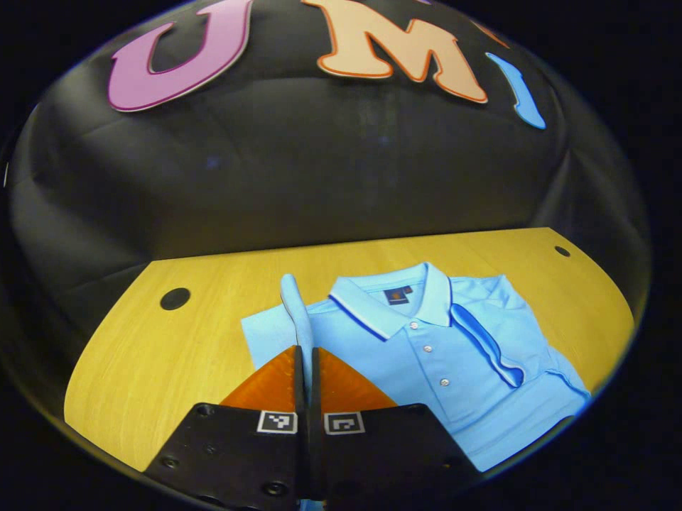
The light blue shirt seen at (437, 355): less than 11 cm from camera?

No

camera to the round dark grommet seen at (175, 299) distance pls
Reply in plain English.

Along the camera's viewing axis, the round dark grommet seen at (175, 299) is 25.7 cm out.

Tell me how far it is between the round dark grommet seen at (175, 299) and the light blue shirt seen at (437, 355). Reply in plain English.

The round dark grommet seen at (175, 299) and the light blue shirt seen at (437, 355) are 34.4 cm apart.

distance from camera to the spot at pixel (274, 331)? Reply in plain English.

The camera sees the spot at pixel (274, 331) at a depth of 21.7 cm.

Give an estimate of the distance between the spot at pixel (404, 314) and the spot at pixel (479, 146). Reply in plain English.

The vector from the spot at pixel (404, 314) to the spot at pixel (479, 146) has a length of 35.9 cm.

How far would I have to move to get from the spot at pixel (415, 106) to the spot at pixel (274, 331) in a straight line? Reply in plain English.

Going straight from the spot at pixel (415, 106) to the spot at pixel (274, 331) covers 40.0 cm.

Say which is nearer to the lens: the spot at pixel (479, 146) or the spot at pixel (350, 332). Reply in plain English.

Comparing the spot at pixel (479, 146) and the spot at pixel (350, 332), the smaller distance from the camera belongs to the spot at pixel (350, 332).

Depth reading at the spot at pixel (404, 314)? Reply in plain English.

In camera coordinates, the spot at pixel (404, 314) has a depth of 24.5 cm.

